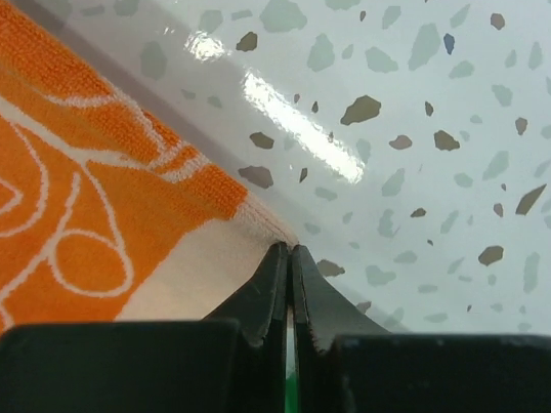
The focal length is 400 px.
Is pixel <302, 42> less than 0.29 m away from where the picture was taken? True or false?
True.
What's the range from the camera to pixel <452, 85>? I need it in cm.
Pixel <452, 85> sits about 23.4 cm away.
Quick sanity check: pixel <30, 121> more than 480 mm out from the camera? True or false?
False.
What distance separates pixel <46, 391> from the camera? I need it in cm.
About 3.1 cm from the camera.
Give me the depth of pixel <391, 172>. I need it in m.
Estimated at 0.245 m.
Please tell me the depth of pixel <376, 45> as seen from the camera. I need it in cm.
Roughly 22.2 cm.
